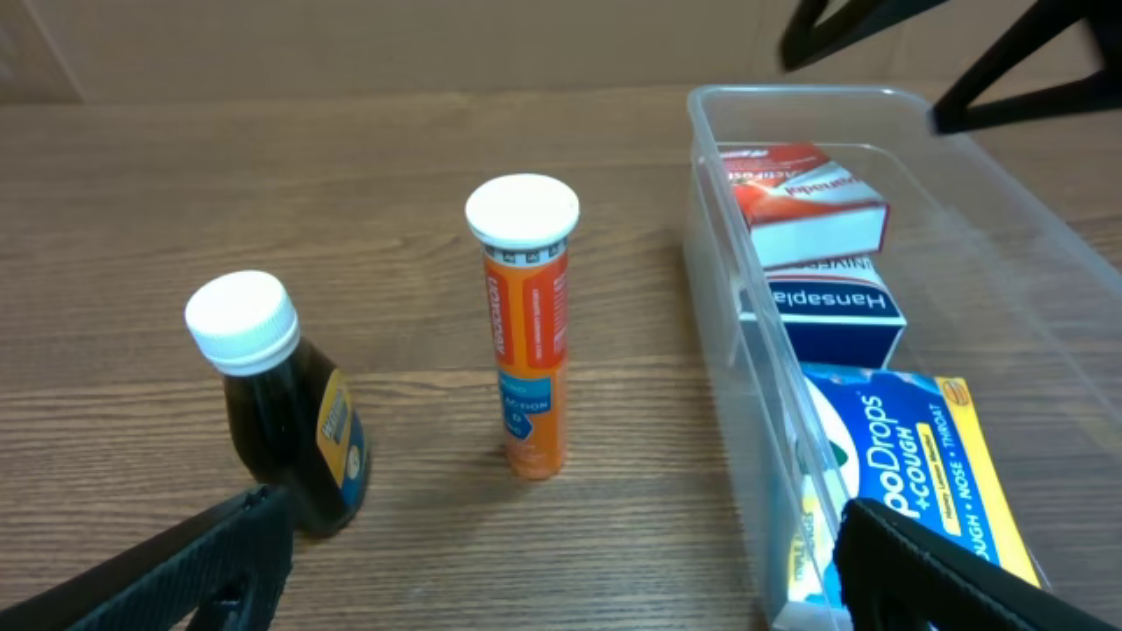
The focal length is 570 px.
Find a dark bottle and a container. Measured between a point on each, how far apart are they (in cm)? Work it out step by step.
Dark bottle: pixel (290, 405), depth: about 19.1 cm
Container: pixel (1007, 291), depth: about 25.8 cm
Difference in the image plane: about 29.8 cm
Depth difference = 25.8 - 19.1 = 6.7 cm
Total distance = sqrt(difference in the image plane^2 + depth difference^2) = sqrt(29.8^2 + 6.7^2) = 30.5 cm
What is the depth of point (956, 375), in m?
0.294
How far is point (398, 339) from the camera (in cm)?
31.9
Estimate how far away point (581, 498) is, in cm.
24.9
